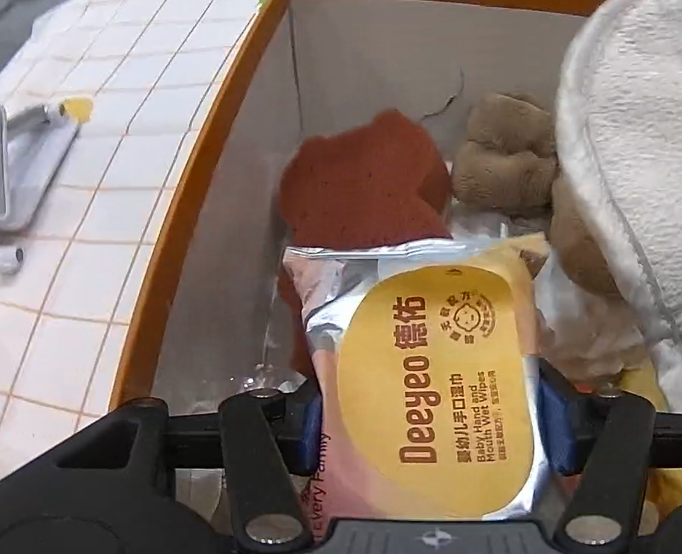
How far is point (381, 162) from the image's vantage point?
21.4 cm

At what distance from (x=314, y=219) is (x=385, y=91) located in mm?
89

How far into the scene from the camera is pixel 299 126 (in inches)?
10.82

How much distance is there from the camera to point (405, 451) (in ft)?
0.374

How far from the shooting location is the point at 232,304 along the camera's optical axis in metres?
0.185

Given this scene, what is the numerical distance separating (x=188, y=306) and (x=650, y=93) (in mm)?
133

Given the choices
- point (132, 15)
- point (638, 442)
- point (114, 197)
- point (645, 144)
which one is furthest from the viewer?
point (132, 15)

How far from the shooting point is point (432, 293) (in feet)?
0.420

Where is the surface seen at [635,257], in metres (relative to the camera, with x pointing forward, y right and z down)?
(0.112, 0.067, -0.004)

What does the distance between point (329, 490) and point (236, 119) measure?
0.127 m

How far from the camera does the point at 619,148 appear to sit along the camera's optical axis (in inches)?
4.48

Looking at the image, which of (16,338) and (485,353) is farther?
(16,338)

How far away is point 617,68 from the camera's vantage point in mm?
113

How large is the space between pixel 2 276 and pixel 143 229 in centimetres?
9.2

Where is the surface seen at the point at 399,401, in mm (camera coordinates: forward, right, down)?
(118, 12, 28)

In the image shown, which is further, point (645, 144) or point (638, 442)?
point (645, 144)

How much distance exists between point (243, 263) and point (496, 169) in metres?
0.108

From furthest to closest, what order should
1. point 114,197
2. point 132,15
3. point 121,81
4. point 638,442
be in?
point 132,15 → point 121,81 → point 114,197 → point 638,442

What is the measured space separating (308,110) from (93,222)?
0.444 ft

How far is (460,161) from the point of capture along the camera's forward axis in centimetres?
22.3

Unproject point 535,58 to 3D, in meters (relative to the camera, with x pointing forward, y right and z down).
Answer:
(0.232, 0.090, -0.105)

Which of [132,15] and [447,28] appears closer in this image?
[447,28]

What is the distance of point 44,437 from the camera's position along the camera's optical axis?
0.703ft
